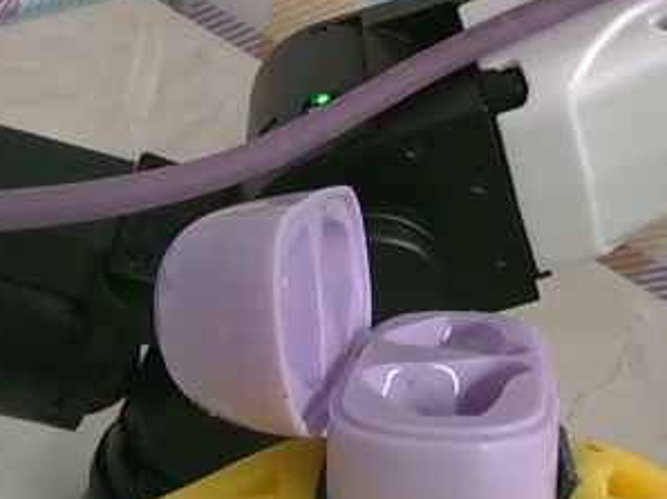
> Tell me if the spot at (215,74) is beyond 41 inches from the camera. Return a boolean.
False
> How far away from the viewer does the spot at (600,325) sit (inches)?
About 25.2 inches.
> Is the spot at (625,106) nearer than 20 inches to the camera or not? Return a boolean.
True
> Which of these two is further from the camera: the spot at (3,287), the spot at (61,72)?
The spot at (61,72).
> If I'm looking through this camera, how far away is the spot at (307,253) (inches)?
About 3.5 inches.
